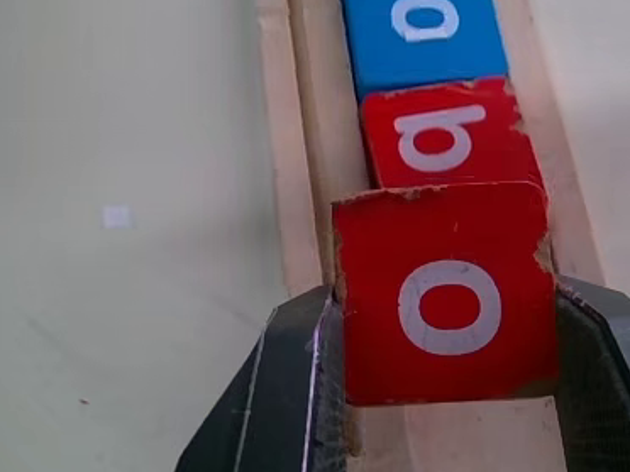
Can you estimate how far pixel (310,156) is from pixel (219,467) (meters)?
0.083 m

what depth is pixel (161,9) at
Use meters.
0.157 m

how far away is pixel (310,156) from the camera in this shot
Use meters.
0.137 m

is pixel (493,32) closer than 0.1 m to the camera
No

